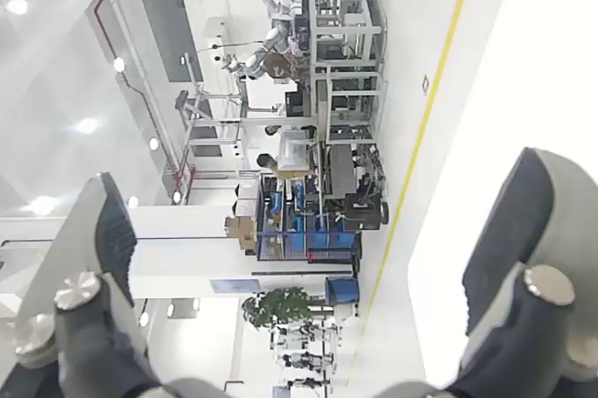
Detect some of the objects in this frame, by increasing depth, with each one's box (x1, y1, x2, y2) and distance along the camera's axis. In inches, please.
1. cardboard box: [225, 217, 257, 250], 219.6 in
2. blue plastic bin: [326, 277, 359, 305], 220.0 in
3. green leafy plant: [242, 287, 310, 328], 230.1 in

